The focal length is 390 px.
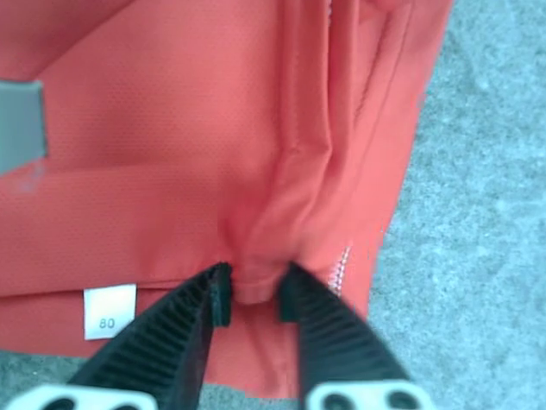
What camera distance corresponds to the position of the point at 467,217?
149 millimetres

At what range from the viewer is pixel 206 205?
0.402 feet

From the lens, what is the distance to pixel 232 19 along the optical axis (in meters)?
0.114

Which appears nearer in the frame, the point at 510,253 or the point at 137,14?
the point at 137,14

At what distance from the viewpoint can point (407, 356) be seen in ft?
0.491

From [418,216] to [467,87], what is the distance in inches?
2.05

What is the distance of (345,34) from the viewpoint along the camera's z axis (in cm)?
11.7

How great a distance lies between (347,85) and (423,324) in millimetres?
93

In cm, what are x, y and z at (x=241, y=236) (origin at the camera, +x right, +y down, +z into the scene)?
(-1.0, 1.0, 12.3)

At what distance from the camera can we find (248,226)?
122 mm

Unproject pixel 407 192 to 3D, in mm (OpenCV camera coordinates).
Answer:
(51, -5, 150)

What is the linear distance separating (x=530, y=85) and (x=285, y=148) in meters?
0.101

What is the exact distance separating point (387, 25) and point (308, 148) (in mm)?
47

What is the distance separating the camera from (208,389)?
0.502ft

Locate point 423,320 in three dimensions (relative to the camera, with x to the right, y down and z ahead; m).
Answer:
(0.056, 0.043, 0.150)

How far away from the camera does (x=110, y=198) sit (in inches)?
4.56

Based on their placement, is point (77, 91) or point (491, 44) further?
point (491, 44)

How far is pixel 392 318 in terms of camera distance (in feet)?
0.492

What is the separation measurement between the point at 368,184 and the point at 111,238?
3.26 inches
